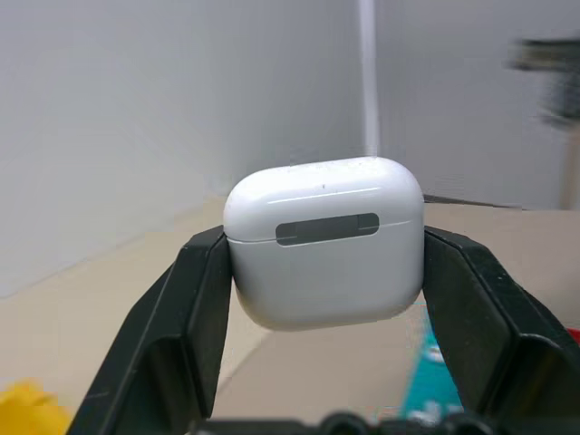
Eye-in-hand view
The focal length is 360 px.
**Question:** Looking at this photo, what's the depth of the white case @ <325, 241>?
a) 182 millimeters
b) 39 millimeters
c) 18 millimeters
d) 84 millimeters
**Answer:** d

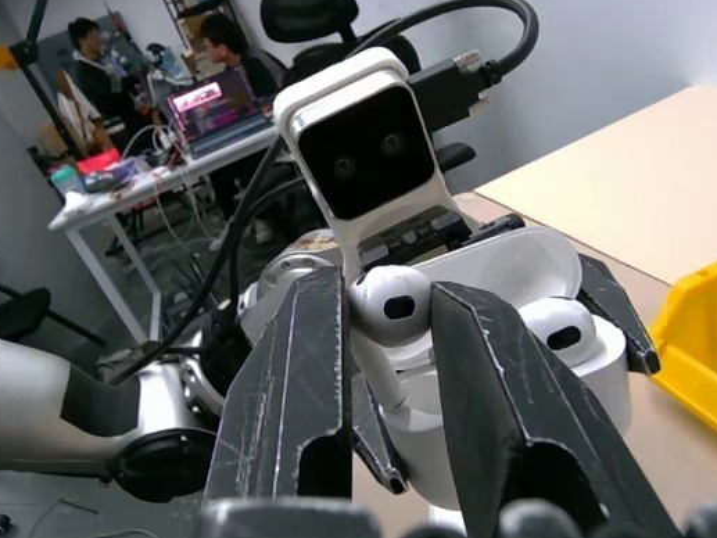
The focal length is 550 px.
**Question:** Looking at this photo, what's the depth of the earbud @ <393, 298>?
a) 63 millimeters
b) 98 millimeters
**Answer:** b

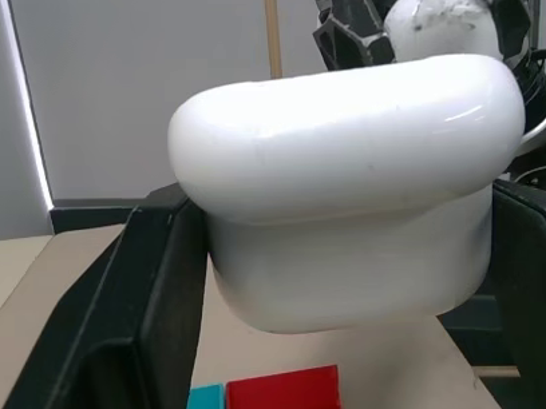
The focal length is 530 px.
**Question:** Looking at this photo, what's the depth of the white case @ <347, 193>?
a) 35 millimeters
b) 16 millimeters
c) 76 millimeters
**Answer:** c

